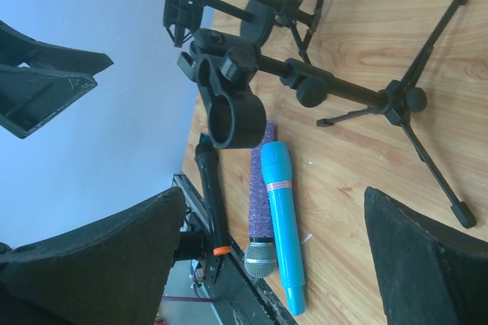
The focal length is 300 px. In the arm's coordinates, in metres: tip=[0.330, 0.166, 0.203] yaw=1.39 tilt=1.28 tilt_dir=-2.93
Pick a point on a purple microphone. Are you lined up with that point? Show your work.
Purple microphone: at (261, 249)
Going straight down, the gripper lands at: (444, 205)
Error right in the image ≈ -0.252 m
Error up in the image ≈ -0.053 m
Image right, in the arm's axes = (cos(yaw), sin(yaw)) = (cos(1.39), sin(1.39)) = (0.180, 0.984)
Image up, in the arm's axes = (-sin(yaw), cos(yaw)) = (-0.984, 0.180)
Move = error right × image right + error up × image up = -0.252 × (0.180, 0.984) + (-0.053) × (-0.984, 0.180) = (0.007, -0.258) m
New position = tip + move = (0.330, 0.166) + (0.007, -0.258) = (0.337, -0.092) m
Length of the move = √(0.007² + (-0.258)²) = 0.258 m
Lined up (within 0.02 m)? 0.258 ≥ 0.02, so no
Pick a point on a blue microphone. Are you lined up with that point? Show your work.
Blue microphone: at (276, 166)
Going straight down, the gripper lands at: (444, 205)
Error right in the image ≈ -0.209 m
Error up in the image ≈ 0.063 m
Image right, in the arm's axes = (cos(yaw), sin(yaw)) = (cos(1.39), sin(1.39)) = (0.180, 0.984)
Image up, in the arm's axes = (-sin(yaw), cos(yaw)) = (-0.984, 0.180)
Move = error right × image right + error up × image up = -0.209 × (0.180, 0.984) + 0.063 × (-0.984, 0.180) = (-0.100, -0.194) m
New position = tip + move = (0.330, 0.166) + (-0.100, -0.194) = (0.230, -0.028) m
Length of the move = √((-0.100)² + (-0.194)²) = 0.218 m
Lined up (within 0.02 m)? 0.218 ≥ 0.02, so no
